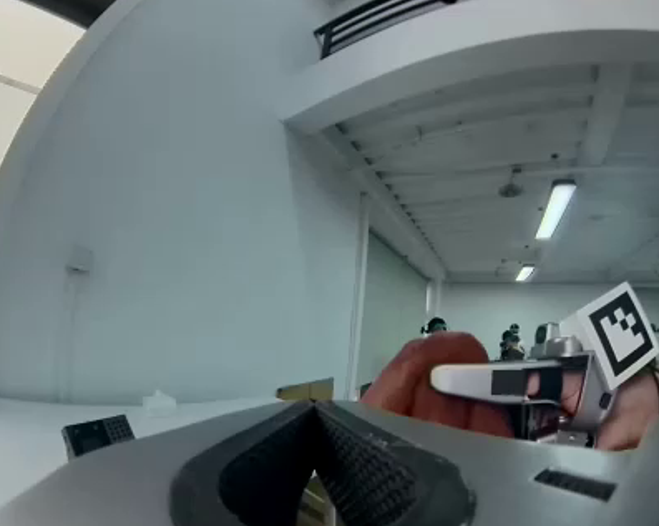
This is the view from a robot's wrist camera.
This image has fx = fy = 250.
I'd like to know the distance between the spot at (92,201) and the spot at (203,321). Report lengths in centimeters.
Roughly 66.3 cm in a straight line.

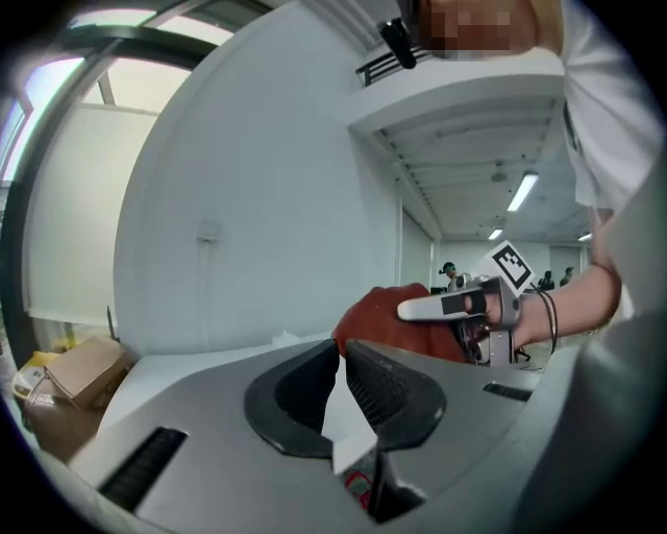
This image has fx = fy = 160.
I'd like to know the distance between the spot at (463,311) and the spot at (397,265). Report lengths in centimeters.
Roughly 187.7 cm in a straight line.

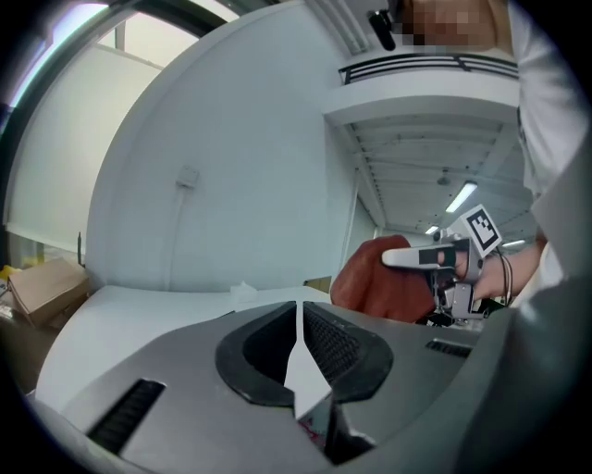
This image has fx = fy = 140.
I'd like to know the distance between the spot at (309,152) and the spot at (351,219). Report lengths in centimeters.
Roughly 122.6 cm in a straight line.

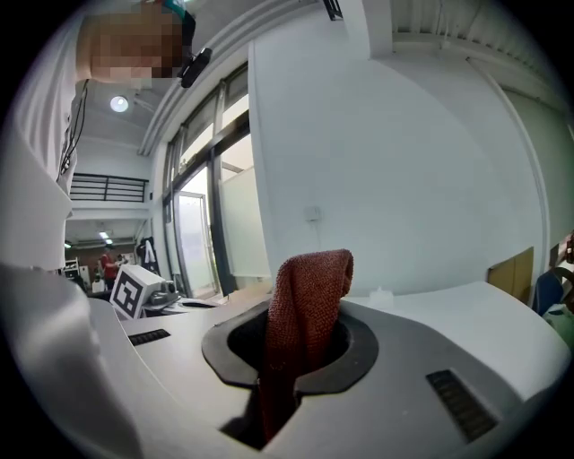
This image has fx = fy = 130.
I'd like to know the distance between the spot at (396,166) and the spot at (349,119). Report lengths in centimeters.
Roughly 41.0 cm in a straight line.

